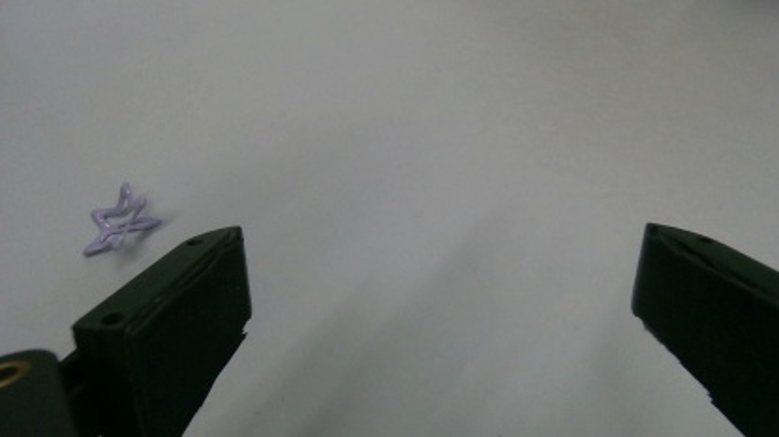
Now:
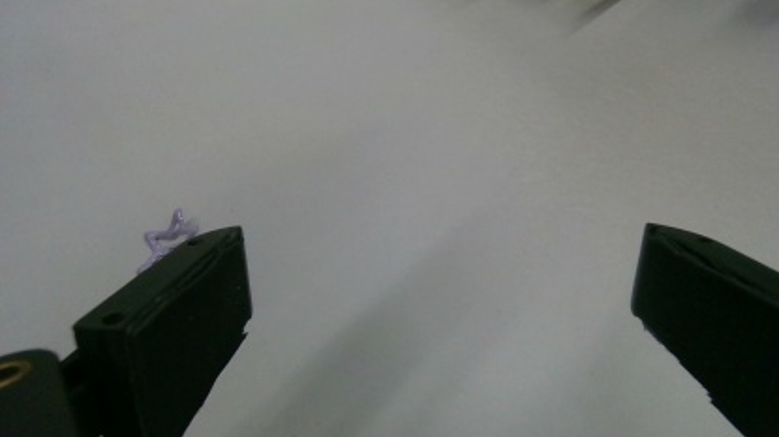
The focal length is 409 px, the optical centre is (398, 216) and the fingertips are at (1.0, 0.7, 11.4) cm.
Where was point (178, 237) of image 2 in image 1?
[128, 214]
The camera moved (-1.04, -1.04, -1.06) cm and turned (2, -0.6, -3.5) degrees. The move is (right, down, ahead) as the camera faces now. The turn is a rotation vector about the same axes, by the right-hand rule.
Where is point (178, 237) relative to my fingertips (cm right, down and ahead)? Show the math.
In image 1: (128, 214)
Lens distortion: small
Without the rotation = (128, 214) rotated by (-2, 0.6, 3.5) degrees = (134, 212)
Disparity in x = 134 − 178 = -44 px
Pixels from centre = 134 − 398 = -264 px
Depth = (focal length × move right − pixels from centre × move ahead) ÷ disparity = (409 × (-1.04) − (-264) × (-1.06)) ÷ (-44) = (-425.36 − 279.84) ÷ (-44) = -705.2 ÷ (-44) = 16.0 cm
Right of the camera = (x − centre x) × depth ÷ focal length = (178 − 398) × 16.0 ÷ 409 = -8.6 cm
Down from the camera = (y − centre y) × depth ÷ focal length = (237 − 216) × 16.0 ÷ 409 = 0.8 cm
From the fingertips = (right, down, depth) − fingertips = (-8.6, 0.8, 16.0) − (1.0, 0.7, 11.4) = (-9.6, 0.1, 4.6) cm
Between the fingers? no
